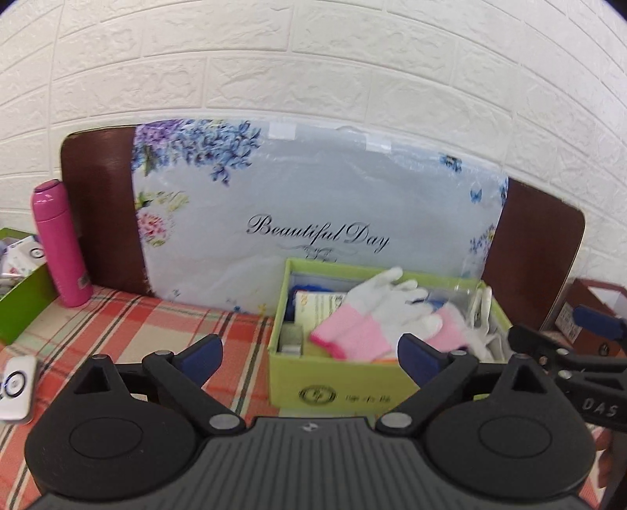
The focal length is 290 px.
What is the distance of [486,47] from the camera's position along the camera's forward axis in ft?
0.795

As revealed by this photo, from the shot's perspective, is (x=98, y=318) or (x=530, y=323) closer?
(x=98, y=318)

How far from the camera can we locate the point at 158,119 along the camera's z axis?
305mm

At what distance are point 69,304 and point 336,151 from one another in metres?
0.455

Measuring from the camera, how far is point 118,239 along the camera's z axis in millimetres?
363

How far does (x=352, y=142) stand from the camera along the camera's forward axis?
11.84 inches

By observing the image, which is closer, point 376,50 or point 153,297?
point 376,50

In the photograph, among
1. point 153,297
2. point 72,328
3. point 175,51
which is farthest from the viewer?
point 153,297

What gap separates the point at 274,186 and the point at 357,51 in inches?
7.57

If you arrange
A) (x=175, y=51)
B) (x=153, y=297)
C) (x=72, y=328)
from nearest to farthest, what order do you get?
(x=175, y=51)
(x=72, y=328)
(x=153, y=297)

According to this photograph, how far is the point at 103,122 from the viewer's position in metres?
0.300

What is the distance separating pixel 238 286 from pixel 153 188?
0.576 ft

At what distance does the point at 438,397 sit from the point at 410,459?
0.026 metres

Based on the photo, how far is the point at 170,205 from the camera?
0.334 m

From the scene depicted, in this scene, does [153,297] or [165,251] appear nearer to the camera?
[165,251]

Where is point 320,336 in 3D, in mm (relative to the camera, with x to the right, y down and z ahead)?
(11, 72, 290)

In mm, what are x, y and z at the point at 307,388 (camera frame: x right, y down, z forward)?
(-2, 115, 255)

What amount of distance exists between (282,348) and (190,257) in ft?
0.654

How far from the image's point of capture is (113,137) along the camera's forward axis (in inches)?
11.70

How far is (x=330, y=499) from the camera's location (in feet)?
0.124

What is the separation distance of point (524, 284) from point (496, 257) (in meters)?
0.090

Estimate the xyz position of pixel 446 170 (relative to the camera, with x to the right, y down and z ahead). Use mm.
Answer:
(164, -114, 308)

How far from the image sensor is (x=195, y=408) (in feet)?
0.209
